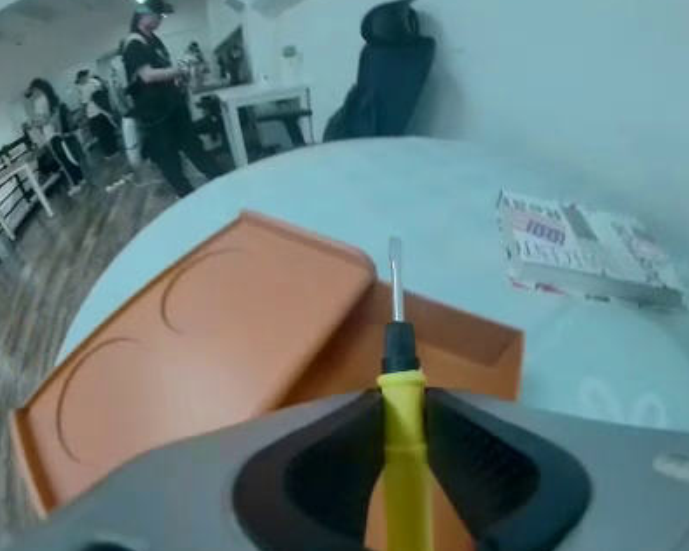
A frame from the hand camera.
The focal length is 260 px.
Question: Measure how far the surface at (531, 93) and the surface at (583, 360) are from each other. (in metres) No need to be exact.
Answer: 0.70 metres

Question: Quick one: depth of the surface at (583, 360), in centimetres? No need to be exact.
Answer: 20 centimetres

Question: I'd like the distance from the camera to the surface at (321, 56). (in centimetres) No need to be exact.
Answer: 132 centimetres

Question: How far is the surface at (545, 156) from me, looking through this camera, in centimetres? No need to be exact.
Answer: 54 centimetres

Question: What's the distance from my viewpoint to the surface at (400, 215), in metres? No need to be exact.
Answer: 0.39 metres

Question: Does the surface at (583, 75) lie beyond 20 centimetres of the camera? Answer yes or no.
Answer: Yes

